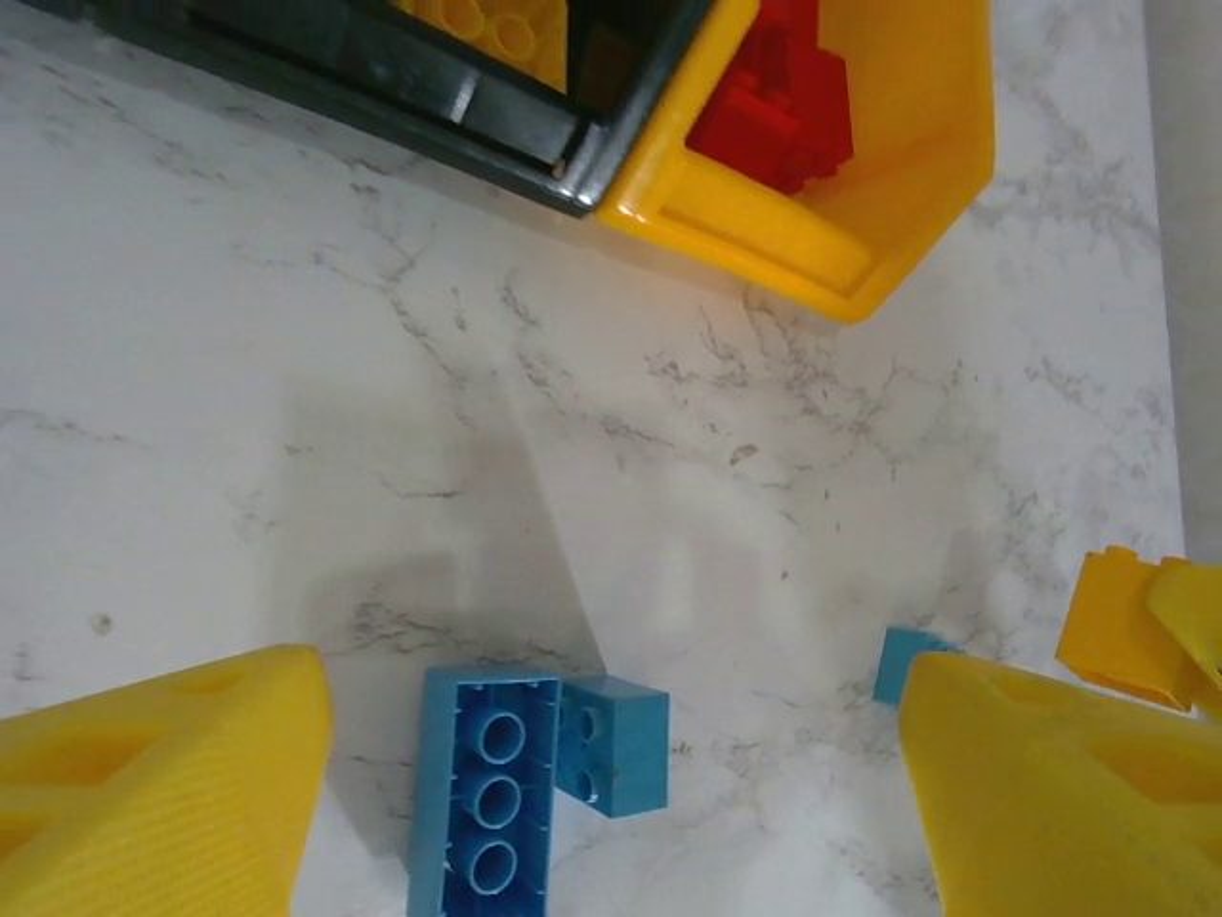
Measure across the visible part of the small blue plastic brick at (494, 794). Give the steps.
True size ≈ 3.5 cm
Opposite edges: (417, 789), (552, 798)
Apparent size = sqrt((552 - 417)^2 + (798 - 789)^2) = 135 px
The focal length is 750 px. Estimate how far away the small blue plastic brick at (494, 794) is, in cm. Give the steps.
Distance = focal length * true size / apparent size = 750 * 3.5 / 135 = 19.4 cm
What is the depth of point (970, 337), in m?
0.374
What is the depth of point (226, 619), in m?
0.178
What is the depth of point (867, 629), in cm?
31.1
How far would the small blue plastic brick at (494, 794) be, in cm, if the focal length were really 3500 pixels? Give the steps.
Distance = focal length * true size / apparent size = 3500 * 3.5 / 135 = 90.7 cm
